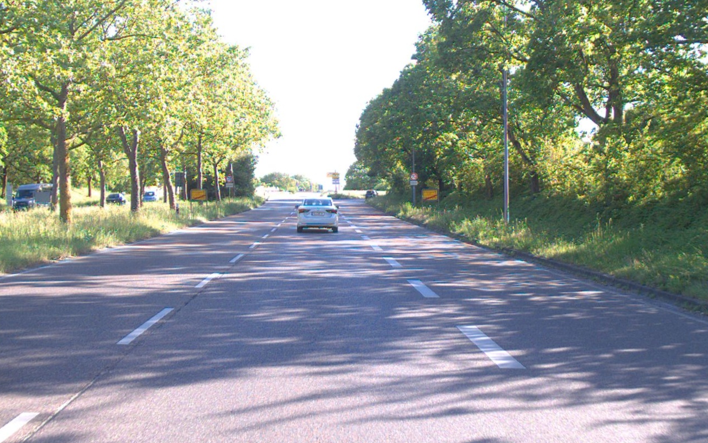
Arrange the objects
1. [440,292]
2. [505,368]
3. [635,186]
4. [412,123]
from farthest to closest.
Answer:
[412,123]
[635,186]
[440,292]
[505,368]

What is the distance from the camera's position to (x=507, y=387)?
25.4ft

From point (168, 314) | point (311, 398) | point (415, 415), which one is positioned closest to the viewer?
point (415, 415)

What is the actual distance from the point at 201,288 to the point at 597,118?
59.4 ft

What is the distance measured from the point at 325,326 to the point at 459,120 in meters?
39.5

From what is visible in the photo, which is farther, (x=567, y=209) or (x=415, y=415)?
(x=567, y=209)

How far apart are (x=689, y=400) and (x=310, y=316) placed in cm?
590

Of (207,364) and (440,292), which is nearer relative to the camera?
(207,364)

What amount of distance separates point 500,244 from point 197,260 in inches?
412

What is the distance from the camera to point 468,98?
39.4m

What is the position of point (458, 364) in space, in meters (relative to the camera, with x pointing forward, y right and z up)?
(8.69, 1.01, -1.32)

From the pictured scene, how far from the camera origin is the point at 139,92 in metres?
36.6

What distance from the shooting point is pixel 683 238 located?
73.0ft

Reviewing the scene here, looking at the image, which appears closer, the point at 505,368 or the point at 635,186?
the point at 505,368

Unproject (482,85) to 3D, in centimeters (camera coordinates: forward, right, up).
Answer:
(3856, 555, 561)

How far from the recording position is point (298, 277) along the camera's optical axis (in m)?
18.2

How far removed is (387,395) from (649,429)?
2.07 meters

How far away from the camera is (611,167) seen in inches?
1068

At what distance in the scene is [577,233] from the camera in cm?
3016

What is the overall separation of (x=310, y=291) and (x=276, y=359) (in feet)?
22.1

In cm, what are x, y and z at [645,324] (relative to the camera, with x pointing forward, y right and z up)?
(1174, 381, -128)

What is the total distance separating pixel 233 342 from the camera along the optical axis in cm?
995

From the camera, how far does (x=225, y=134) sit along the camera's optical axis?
65.3 meters
